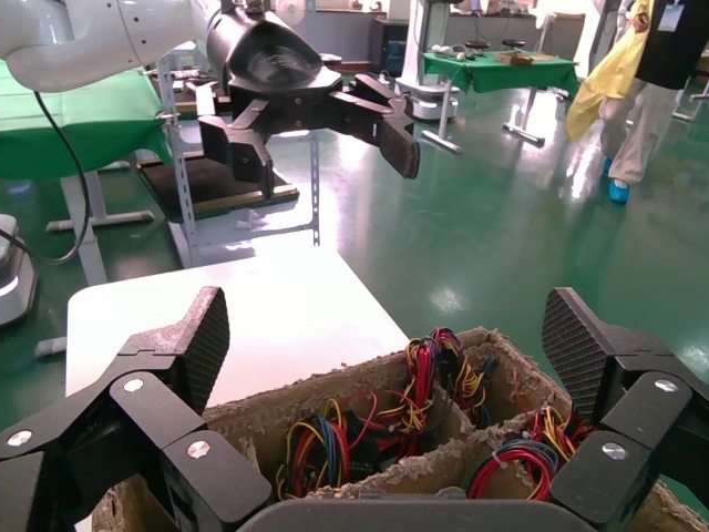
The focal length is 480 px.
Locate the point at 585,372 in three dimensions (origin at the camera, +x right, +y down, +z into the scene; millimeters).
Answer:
(57, 26, 119)

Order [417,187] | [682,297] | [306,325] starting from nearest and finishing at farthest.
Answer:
1. [306,325]
2. [682,297]
3. [417,187]

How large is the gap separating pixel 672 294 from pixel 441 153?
1749mm

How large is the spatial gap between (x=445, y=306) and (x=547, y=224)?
93.0 centimetres

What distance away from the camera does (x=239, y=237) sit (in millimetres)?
1928

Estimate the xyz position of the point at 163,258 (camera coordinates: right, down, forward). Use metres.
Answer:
(-0.874, -0.033, 2.205)

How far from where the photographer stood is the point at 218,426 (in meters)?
0.412

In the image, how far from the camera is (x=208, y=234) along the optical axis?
1.890 m

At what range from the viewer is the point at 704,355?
170.2 cm

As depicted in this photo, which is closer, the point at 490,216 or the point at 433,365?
the point at 433,365

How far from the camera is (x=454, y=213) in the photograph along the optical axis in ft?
8.383

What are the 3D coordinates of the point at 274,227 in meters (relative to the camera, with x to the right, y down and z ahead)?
(-0.333, -0.158, 2.008)

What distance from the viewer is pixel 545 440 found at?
0.410 metres

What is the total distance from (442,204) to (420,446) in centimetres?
226.4

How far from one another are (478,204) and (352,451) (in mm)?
2352

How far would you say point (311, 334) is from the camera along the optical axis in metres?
0.907

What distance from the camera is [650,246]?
2.315 m

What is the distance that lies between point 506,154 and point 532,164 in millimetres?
204

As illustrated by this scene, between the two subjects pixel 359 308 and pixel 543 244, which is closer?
pixel 359 308

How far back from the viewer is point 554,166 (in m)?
3.123

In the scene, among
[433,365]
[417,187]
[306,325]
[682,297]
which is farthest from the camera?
[417,187]

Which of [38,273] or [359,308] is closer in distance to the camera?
[359,308]

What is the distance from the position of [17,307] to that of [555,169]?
295.8cm
